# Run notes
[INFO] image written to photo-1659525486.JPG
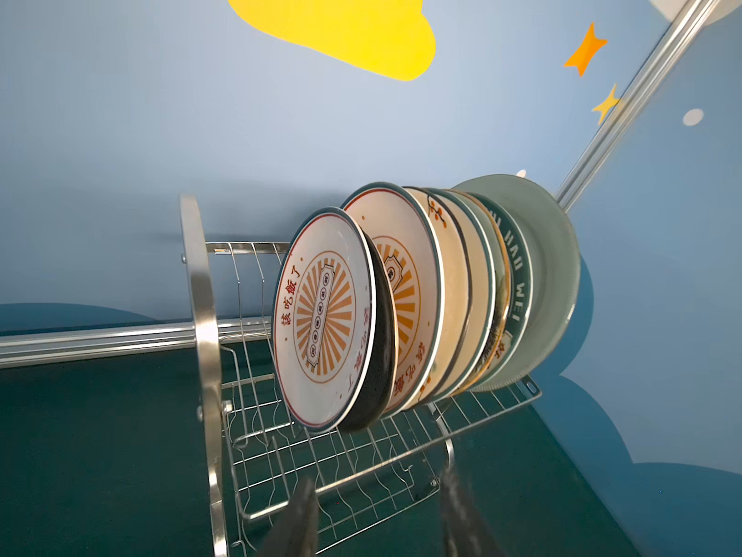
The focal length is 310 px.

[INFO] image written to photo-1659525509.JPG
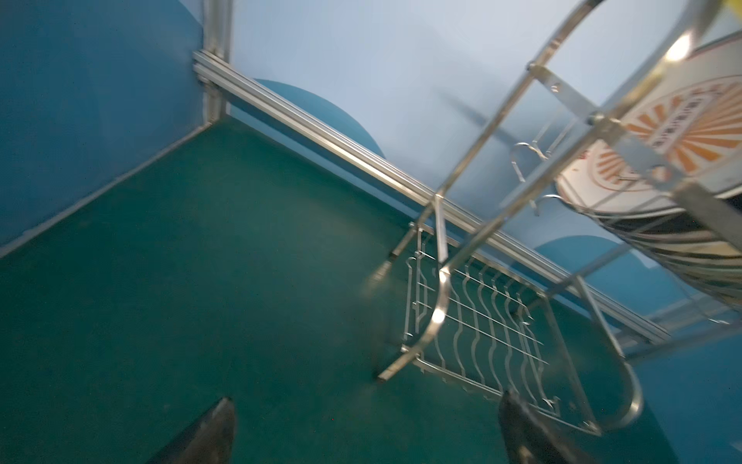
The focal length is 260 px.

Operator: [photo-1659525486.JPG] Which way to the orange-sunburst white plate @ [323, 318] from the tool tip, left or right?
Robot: left
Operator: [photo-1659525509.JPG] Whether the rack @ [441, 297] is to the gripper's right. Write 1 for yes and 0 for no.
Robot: 1
